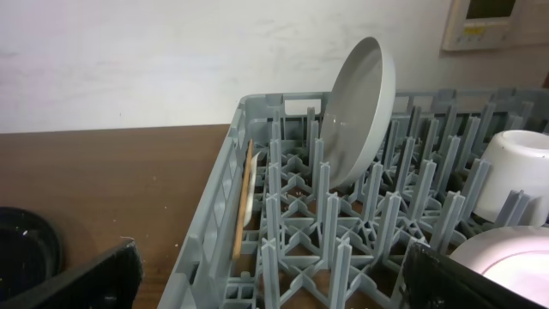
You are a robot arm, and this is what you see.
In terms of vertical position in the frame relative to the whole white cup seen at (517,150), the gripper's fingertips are further down.
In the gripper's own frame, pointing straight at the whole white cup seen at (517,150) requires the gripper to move down.
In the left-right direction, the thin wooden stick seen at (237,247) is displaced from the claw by 4 cm left.
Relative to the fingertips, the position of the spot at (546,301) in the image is lower.
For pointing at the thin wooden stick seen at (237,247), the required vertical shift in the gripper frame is down.
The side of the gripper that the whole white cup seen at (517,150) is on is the right.
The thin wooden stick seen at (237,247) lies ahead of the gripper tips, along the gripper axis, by 14 cm.
